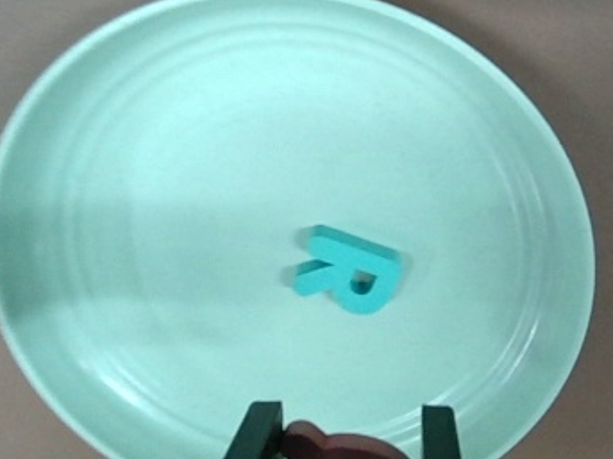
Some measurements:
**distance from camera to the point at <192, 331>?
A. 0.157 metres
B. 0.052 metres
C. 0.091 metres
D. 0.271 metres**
D.

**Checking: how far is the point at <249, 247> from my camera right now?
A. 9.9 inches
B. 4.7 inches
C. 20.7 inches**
A.

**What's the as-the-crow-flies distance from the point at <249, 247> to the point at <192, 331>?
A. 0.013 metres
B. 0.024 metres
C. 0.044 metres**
C.

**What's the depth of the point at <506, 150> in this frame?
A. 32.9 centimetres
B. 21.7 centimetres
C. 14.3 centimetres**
B.

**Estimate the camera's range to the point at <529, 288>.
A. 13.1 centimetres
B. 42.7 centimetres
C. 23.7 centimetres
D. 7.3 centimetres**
C.

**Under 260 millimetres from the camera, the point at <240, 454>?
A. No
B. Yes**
B.

